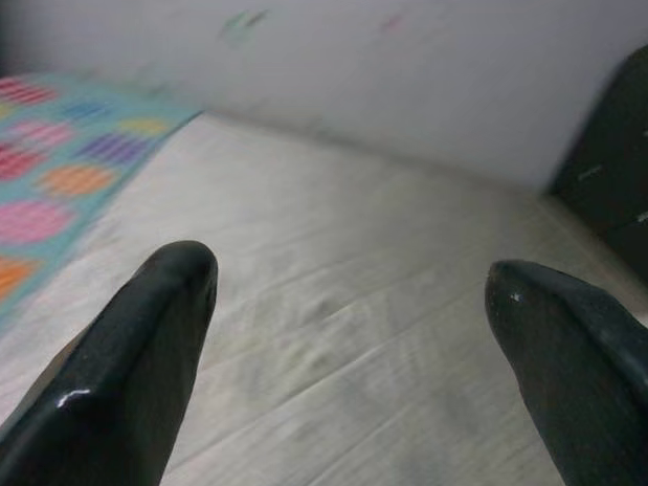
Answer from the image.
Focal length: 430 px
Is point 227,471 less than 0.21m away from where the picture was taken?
no
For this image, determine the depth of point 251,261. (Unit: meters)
Point 251,261 is at a depth of 0.751m.
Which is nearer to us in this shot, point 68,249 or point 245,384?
Checking point 68,249 against point 245,384, the one with less depth is point 245,384.
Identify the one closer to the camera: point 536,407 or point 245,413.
Checking point 536,407 against point 245,413, the one with less depth is point 536,407.
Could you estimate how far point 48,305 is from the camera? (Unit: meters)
The picture puts point 48,305 at a depth of 0.565m.
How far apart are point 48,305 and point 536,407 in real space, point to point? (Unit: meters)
distance from point 48,305 to point 536,407 is roughly 0.634m
